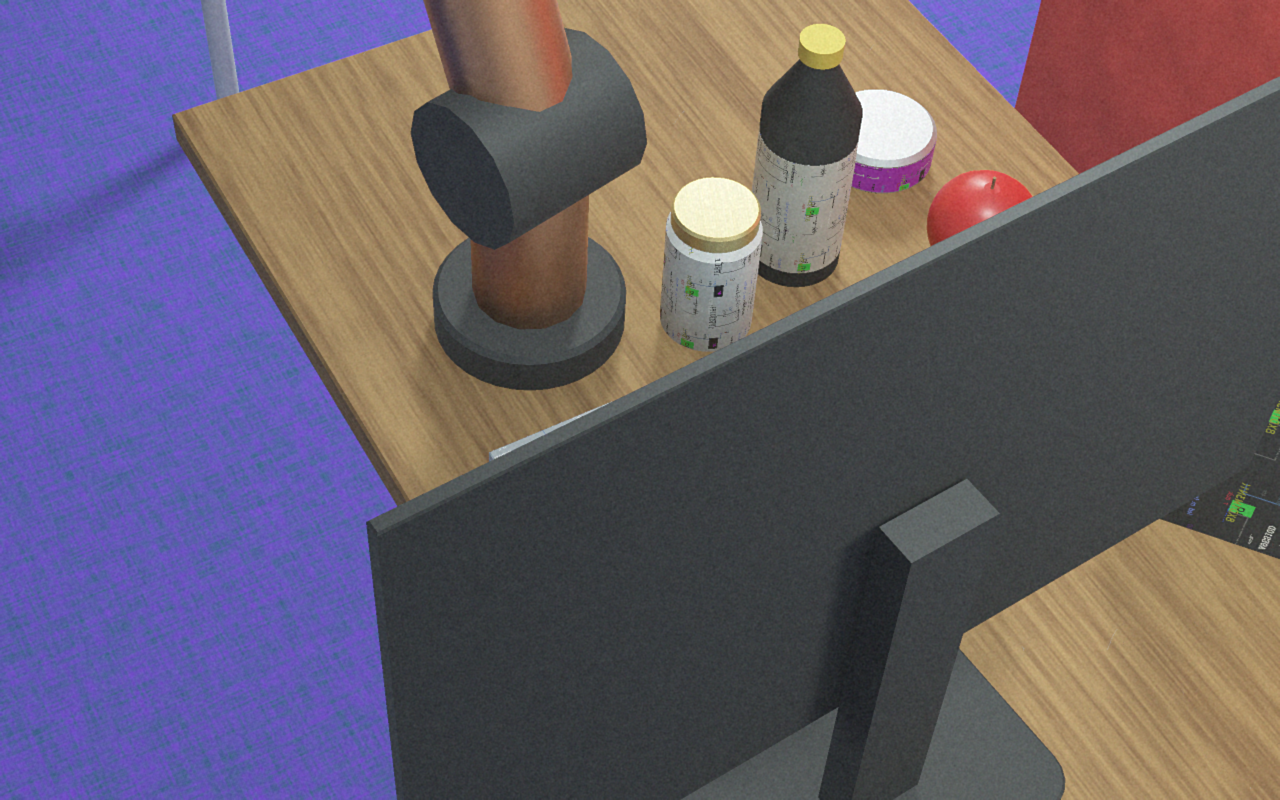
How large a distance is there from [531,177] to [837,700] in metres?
0.371

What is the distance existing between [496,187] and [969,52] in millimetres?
1507

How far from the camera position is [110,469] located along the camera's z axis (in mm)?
2117

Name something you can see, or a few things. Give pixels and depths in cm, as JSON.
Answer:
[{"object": "can", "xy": [892, 143], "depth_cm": 149.2}, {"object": "jar", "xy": [710, 264], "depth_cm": 132.5}]

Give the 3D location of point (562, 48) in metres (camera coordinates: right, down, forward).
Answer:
(-0.048, -0.216, 1.230)

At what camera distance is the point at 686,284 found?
1.347 metres

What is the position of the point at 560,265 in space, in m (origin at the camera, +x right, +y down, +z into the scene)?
(-0.053, -0.089, 1.322)

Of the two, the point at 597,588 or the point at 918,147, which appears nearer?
the point at 597,588

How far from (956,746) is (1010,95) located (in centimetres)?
150.7

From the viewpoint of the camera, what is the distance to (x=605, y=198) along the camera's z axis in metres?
1.493

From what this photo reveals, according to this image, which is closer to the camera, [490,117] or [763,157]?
[490,117]

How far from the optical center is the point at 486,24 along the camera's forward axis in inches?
46.92

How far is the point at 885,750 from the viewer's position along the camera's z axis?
110.7 cm

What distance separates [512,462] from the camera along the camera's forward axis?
74.6 cm

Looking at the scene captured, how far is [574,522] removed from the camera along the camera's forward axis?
31.37 inches

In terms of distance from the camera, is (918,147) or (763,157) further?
(918,147)

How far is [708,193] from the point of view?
4.387 feet

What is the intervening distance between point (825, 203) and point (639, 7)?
33.9cm
